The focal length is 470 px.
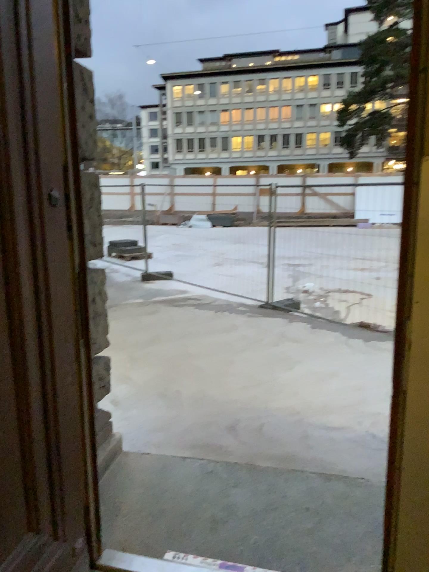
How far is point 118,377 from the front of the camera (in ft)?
13.4

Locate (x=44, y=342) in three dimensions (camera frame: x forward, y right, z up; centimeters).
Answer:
(147, -52, -19)

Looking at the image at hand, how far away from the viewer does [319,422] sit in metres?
3.16

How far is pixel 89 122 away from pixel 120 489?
182cm

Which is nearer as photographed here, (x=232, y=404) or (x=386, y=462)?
(x=386, y=462)

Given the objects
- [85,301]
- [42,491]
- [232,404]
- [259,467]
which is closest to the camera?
[42,491]

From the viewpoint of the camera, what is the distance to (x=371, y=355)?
15.2 ft

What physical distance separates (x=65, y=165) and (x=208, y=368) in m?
3.04

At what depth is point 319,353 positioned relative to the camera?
15.6ft

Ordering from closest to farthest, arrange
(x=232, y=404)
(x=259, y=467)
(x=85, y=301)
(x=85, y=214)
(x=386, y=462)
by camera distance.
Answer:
(x=386, y=462), (x=85, y=301), (x=85, y=214), (x=259, y=467), (x=232, y=404)

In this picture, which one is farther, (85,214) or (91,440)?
(85,214)

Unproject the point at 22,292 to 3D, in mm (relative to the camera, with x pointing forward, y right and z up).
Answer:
(1338, -539, -37)

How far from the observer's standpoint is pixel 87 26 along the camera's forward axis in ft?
6.87

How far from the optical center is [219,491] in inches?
93.3

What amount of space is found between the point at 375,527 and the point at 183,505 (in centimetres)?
88

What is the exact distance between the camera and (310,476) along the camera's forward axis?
8.22 ft

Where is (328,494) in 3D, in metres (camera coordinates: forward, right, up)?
(2.34, 0.57, -1.06)

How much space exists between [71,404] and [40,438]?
22cm

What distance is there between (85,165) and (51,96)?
0.71m

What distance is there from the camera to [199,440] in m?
2.90

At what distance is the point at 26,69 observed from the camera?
4.28ft

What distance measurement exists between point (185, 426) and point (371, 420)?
1.24 metres

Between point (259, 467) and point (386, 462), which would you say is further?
point (259, 467)
